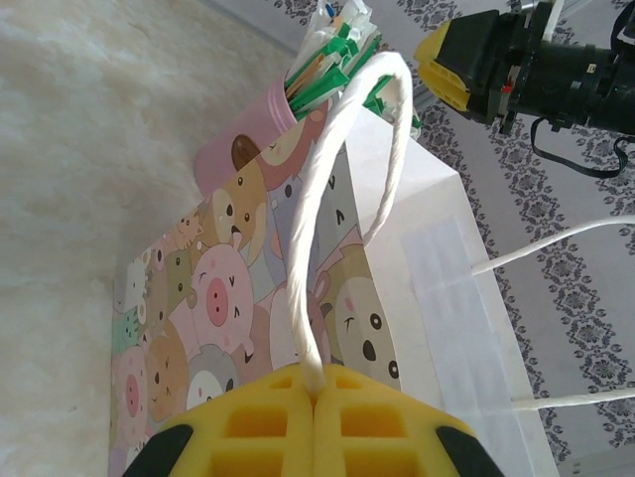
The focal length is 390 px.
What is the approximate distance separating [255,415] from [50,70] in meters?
0.42

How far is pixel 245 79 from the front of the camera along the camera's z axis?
57.4 cm

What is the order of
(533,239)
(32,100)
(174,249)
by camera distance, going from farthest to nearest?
(533,239), (32,100), (174,249)

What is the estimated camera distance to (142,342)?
0.26 m

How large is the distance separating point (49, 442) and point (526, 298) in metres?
0.76

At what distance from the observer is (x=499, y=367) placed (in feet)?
0.72

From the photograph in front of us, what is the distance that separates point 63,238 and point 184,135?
18.8 cm

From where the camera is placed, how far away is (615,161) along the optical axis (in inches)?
26.27

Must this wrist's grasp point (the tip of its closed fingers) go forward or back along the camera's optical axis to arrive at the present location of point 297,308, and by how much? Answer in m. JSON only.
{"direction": "back", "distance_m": 0.022}

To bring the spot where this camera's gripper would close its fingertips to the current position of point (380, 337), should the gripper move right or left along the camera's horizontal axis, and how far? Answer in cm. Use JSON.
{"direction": "right", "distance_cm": 1.9}

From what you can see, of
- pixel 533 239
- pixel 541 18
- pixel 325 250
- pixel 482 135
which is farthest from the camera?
pixel 482 135

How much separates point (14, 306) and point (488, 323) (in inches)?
12.73

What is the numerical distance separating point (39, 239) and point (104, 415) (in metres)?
0.15

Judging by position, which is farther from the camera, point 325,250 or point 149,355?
point 149,355

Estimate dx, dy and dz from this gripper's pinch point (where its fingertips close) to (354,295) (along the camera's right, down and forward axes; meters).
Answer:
(0.012, -0.018, 0.025)

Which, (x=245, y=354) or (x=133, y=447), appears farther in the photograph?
(x=133, y=447)

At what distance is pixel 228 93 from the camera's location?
534mm

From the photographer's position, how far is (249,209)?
6.69 inches

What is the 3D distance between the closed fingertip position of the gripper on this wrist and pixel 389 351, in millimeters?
25

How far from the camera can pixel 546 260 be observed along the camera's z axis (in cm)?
72.5

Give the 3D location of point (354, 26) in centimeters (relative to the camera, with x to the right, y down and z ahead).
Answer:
(3.8, -18.5, 33.3)

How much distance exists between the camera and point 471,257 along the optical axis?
235 mm

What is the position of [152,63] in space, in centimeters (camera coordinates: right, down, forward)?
(-18.7, -21.0, 45.6)

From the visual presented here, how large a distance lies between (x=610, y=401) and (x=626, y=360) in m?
0.07

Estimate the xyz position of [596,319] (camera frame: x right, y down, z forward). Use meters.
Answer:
(0.490, 0.133, 0.662)

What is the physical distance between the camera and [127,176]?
38.2cm
